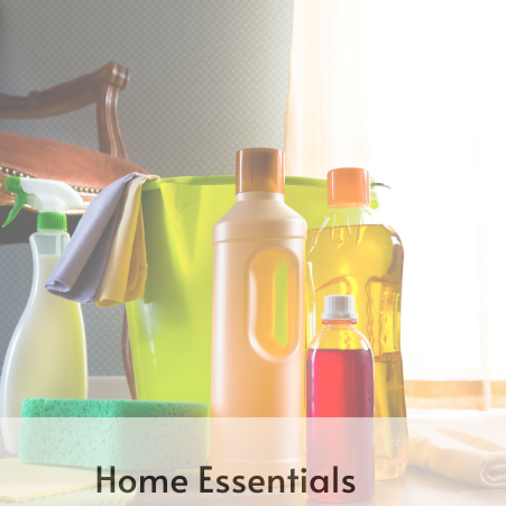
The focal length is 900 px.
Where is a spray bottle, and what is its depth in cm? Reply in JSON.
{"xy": [43, 314], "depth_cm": 91.0}
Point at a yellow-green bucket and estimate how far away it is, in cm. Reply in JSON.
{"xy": [190, 281], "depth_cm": 84.0}
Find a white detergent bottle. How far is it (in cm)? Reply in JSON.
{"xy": [258, 321], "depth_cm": 73.6}
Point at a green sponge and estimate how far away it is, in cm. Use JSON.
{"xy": [113, 434], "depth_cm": 73.3}
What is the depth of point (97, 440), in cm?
74.2
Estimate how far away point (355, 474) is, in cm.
68.4
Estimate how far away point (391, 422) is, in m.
0.786
